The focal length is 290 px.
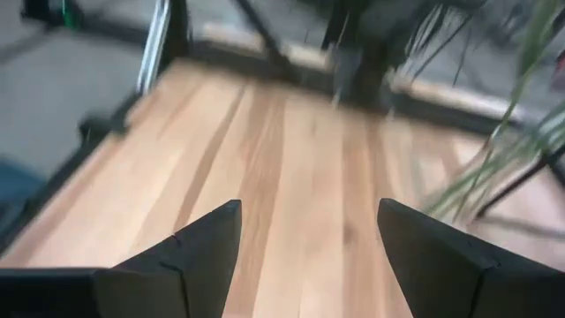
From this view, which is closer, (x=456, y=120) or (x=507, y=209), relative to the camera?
(x=507, y=209)

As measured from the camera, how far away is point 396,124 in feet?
1.751

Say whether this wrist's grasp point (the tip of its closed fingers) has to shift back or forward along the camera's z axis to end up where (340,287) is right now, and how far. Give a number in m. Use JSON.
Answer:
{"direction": "forward", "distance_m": 0.189}

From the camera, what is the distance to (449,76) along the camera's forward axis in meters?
2.829

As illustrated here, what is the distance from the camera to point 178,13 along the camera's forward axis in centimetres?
47.3

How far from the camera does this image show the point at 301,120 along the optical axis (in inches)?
19.01

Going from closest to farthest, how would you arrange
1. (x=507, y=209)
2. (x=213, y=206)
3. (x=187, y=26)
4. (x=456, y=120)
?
(x=213, y=206), (x=507, y=209), (x=187, y=26), (x=456, y=120)

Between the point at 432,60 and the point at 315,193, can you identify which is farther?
the point at 432,60

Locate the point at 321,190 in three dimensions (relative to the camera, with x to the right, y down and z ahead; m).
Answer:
(0.051, 0.041, 0.386)

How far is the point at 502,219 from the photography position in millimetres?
418

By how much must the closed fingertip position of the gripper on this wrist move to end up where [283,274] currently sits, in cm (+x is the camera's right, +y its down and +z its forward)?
(-1.0, 9.9, 18.6)

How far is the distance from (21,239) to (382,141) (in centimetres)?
48.2

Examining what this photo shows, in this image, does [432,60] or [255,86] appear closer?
[255,86]

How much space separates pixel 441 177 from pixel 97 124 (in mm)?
509

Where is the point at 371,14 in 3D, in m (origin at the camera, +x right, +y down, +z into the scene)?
(0.143, -0.236, 0.463)

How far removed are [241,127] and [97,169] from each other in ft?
0.644

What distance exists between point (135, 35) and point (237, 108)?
254mm

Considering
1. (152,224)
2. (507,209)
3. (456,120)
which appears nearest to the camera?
(152,224)

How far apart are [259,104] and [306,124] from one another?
0.088 metres

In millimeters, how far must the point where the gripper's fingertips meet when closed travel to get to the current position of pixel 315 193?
273

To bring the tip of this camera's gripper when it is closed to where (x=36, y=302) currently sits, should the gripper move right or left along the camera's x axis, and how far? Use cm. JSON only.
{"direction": "left", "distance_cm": 4.2}

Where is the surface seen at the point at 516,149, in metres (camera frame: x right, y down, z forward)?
(0.251, -0.011, 0.305)

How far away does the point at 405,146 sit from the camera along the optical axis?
0.493 m

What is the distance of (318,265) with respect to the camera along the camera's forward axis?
1.018 ft

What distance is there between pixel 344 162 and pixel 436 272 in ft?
1.196

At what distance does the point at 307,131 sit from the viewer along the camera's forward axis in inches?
18.40

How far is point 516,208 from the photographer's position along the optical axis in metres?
0.440
